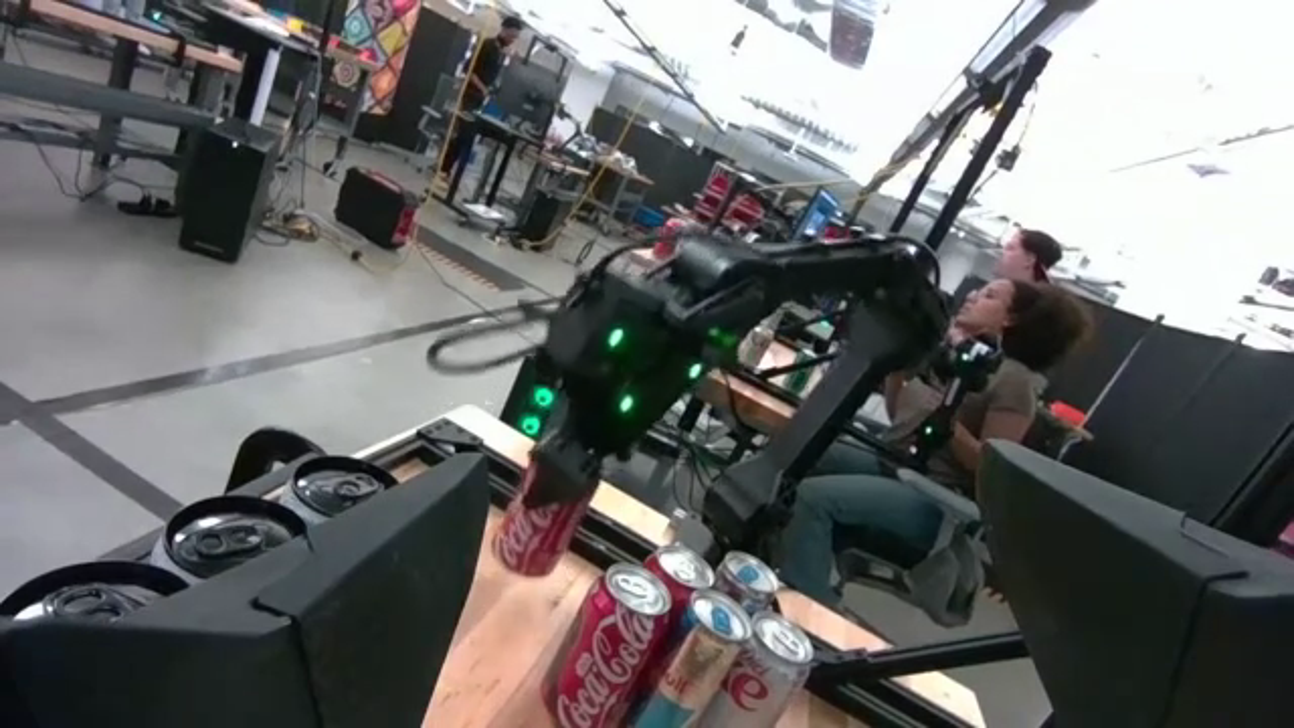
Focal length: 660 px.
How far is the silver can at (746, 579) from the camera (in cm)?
54.5
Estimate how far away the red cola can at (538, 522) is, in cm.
60.4
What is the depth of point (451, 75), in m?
5.25
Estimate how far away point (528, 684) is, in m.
0.53
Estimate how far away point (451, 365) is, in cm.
319.6
